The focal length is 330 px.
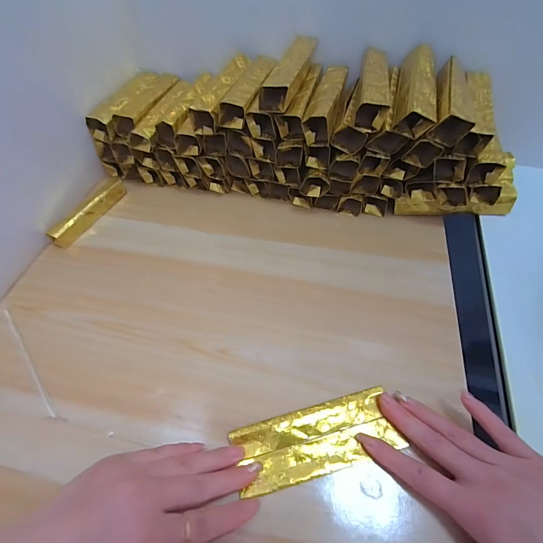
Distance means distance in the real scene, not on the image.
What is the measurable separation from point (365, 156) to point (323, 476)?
1.009 ft

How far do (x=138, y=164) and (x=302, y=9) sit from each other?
83.9cm

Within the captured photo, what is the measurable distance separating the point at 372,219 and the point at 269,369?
226mm

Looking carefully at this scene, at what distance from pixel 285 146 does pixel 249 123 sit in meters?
0.046

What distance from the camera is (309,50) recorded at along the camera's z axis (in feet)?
1.217

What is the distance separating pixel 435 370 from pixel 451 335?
41 mm

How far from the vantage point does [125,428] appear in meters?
0.266

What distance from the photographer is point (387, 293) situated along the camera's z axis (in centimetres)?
33.9

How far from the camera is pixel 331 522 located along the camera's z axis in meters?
0.229

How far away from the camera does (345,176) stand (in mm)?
374

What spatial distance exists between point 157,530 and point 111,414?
116mm

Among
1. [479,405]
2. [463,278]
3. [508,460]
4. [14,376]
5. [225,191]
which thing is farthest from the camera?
[225,191]

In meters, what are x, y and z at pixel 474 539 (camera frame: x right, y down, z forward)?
(0.126, 0.166, 0.204)

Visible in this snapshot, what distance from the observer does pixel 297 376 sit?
0.946ft

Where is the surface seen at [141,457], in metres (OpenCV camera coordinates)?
(-0.085, 0.122, 0.215)

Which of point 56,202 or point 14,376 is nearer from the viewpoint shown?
point 14,376

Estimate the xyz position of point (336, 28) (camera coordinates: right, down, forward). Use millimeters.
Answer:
(200, -755, 1016)

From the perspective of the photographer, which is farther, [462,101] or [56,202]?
[56,202]

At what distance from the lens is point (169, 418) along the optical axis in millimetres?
267

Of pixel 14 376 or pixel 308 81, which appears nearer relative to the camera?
pixel 14 376

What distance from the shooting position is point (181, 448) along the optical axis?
23.5cm

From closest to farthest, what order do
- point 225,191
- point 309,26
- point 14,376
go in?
point 14,376
point 225,191
point 309,26

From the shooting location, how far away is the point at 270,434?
25.8cm
